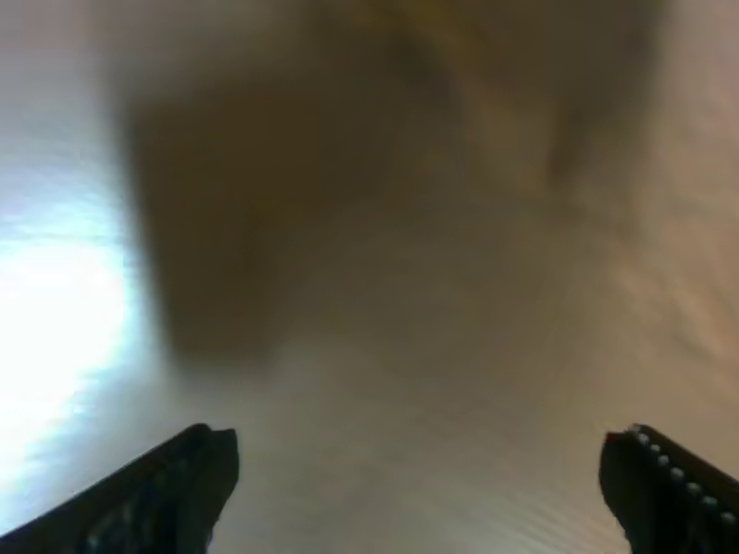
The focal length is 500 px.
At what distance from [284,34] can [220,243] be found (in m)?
0.048

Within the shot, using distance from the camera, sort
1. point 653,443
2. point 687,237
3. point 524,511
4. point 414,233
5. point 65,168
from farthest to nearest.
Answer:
point 524,511, point 687,237, point 414,233, point 65,168, point 653,443

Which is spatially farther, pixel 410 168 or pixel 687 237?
pixel 687 237

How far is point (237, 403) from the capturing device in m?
0.136

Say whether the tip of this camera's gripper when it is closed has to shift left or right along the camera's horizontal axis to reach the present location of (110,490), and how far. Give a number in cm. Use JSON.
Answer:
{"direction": "left", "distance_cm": 4.4}

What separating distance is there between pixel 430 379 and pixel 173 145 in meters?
0.092

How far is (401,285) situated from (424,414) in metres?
0.044

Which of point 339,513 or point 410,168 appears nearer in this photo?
point 410,168

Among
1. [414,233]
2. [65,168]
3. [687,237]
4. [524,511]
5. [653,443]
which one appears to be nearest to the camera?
[653,443]

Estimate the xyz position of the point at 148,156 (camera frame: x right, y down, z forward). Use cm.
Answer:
(-4.6, -2.6, 11.1)

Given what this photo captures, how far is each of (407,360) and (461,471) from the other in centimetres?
5.0

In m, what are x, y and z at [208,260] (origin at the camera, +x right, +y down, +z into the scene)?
(-0.037, -0.004, 0.122)

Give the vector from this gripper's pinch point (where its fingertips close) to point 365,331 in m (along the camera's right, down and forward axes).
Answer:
(-0.010, -0.019, 0.043)

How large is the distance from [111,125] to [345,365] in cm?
7.9

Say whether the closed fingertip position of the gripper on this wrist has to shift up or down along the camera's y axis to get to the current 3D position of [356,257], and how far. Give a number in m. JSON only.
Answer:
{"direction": "up", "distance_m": 0.039}

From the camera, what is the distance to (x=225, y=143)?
0.372 feet

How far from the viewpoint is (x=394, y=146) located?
0.122m

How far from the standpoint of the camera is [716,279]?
162mm

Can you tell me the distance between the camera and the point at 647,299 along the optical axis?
0.518ft

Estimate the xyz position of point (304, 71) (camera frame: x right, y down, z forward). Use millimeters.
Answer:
(-14, -45, 112)

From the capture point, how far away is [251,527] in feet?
0.498

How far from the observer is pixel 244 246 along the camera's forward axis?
0.122 m

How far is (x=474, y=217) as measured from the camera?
133mm

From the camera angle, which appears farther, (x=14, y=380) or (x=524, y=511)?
(x=524, y=511)

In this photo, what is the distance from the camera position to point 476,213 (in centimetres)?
13.3

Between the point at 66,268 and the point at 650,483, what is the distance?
12.4 cm

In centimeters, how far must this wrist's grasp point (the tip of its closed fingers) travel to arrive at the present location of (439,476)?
7.6
